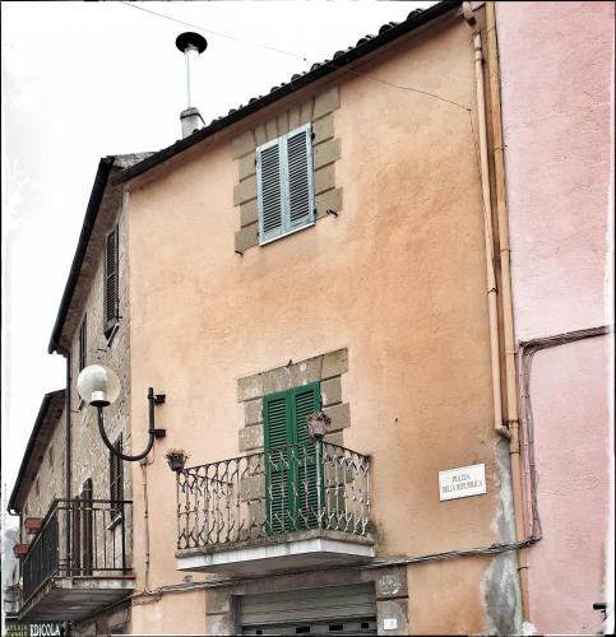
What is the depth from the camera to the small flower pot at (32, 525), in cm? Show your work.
Edges: (23, 523), (41, 523)
Physical size across the view ≈ 27.0 cm
Size in pixels = 41 − 23 = 18 px
Focal length ≈ 1230 px
Distance = focal length × physical size / size in pixels = 1230 × 27.0 / 18 = 1845.0 cm
